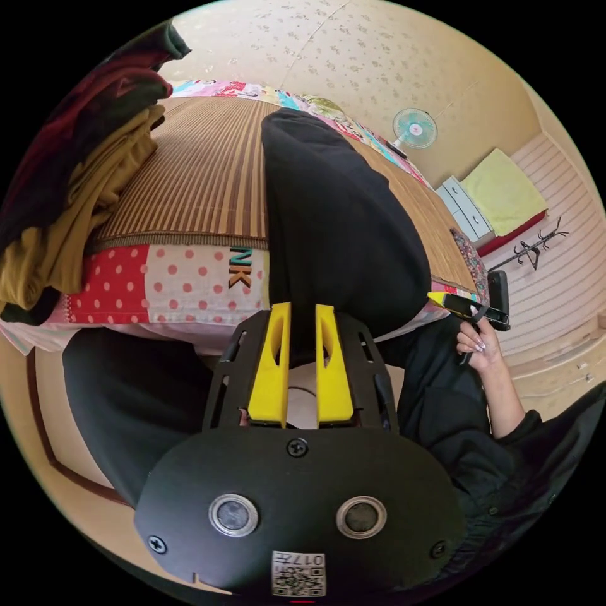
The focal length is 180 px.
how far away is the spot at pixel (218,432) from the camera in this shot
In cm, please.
4.7 cm

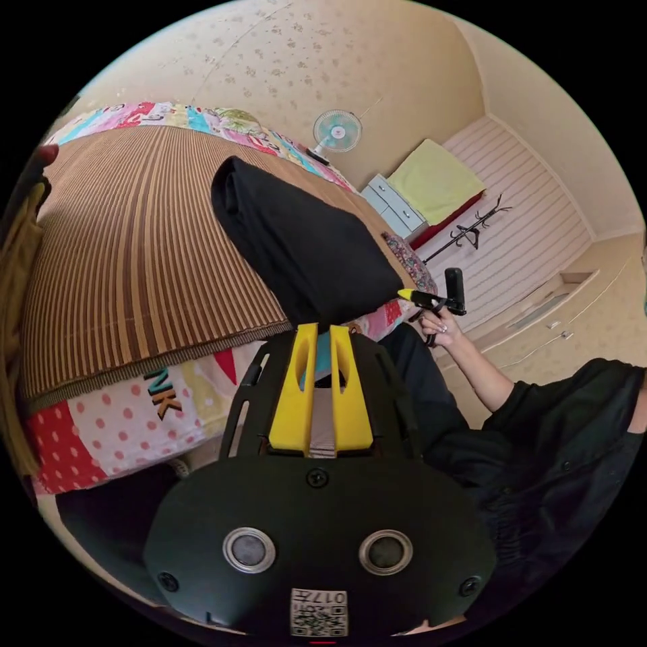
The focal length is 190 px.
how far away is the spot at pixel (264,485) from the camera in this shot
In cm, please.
4.3 cm

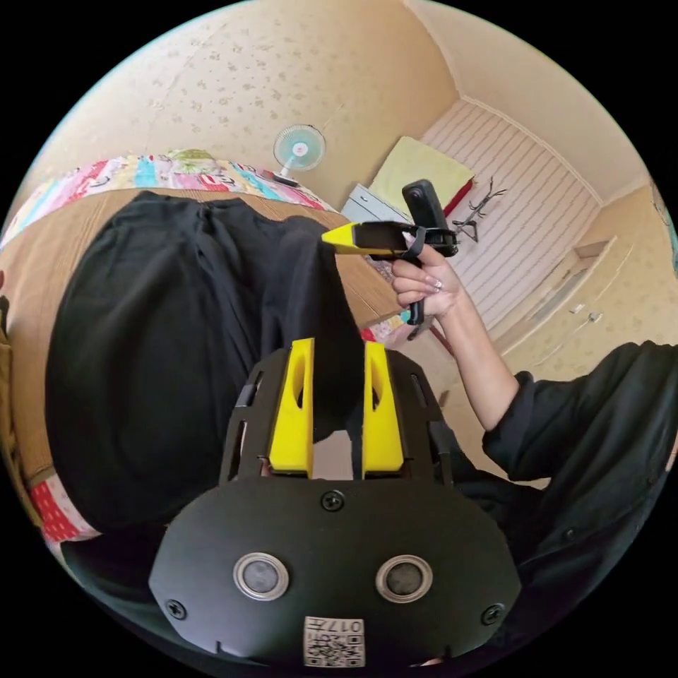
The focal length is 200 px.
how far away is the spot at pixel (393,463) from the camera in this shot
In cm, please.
6.1 cm

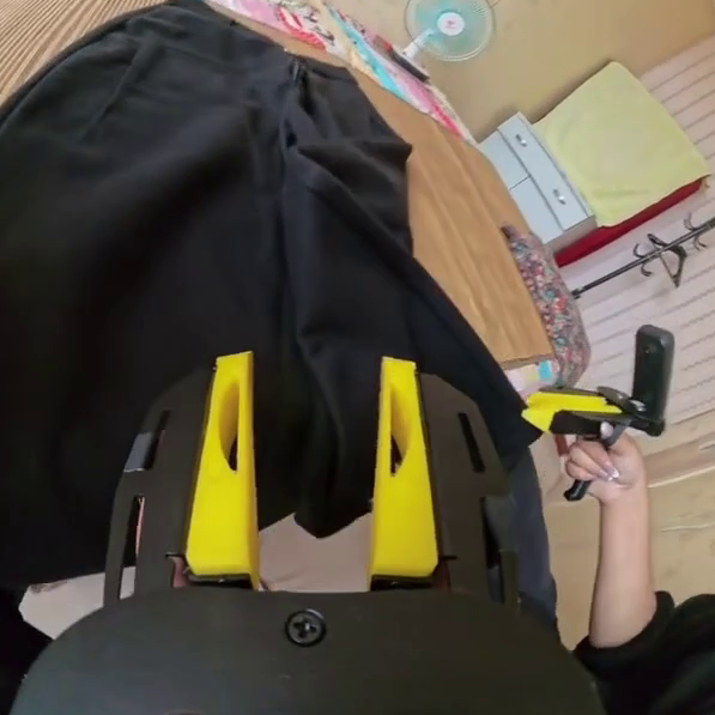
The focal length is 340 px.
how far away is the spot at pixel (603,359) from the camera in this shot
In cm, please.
222.1 cm

